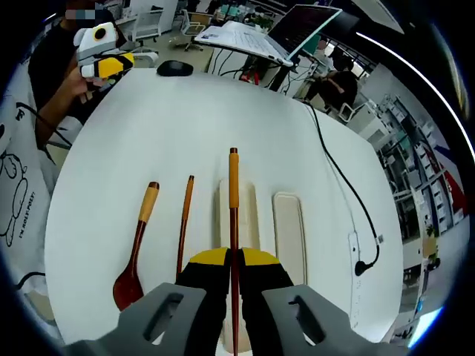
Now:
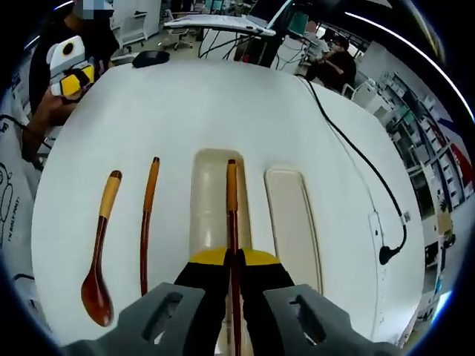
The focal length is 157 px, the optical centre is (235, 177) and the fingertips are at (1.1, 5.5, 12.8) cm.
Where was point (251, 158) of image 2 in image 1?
[262, 183]
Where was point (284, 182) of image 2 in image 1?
[286, 205]
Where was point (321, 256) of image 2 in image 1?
[308, 268]
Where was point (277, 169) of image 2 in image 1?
[281, 194]
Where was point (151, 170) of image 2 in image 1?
[187, 186]
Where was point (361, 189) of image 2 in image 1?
[345, 212]
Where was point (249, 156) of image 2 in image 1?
[260, 181]
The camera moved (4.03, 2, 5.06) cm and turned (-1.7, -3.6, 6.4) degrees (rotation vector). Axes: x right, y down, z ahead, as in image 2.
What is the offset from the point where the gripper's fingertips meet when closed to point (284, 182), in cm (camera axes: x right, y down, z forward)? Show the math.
Match in image 1: (286, 205)
Lens distortion: too large to triangulate
Estimated depth: about 18.8 cm
Right of the camera: about 6.0 cm
Down from the camera: about 0.5 cm
From the fingertips = (right, down, depth) - fingertips = (6.0, 0.5, 18.8) - (1.1, 5.5, 12.8) = (4.9, -5.0, 6.0) cm
Is that point where the fingertips would close? no
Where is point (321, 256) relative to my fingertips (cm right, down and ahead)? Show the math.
Match in image 1: (308, 268)
Lens distortion: too large to triangulate
Estimated depth: about 14.7 cm
Right of the camera: about 10.1 cm
Down from the camera: about 9.2 cm
From the fingertips = (right, down, depth) - fingertips = (10.1, 9.2, 14.7) - (1.1, 5.5, 12.8) = (9.0, 3.7, 1.9) cm
Is that point where the fingertips would close? no
